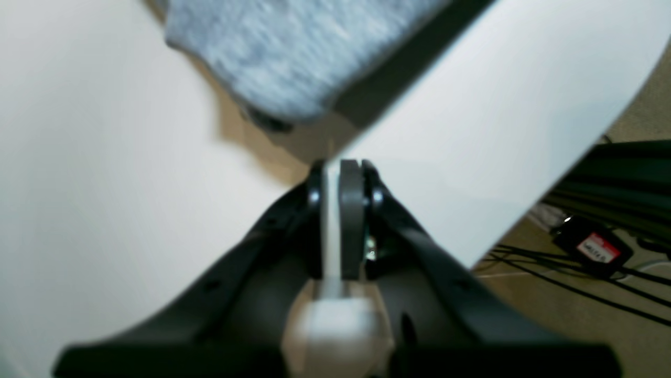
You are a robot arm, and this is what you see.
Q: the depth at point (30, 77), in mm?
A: Roughly 170 mm
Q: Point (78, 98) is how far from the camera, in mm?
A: Roughly 167 mm
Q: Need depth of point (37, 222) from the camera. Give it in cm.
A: Roughly 18 cm
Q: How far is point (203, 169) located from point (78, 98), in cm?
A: Roughly 9 cm
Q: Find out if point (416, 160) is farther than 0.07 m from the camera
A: Yes
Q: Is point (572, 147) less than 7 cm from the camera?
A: No
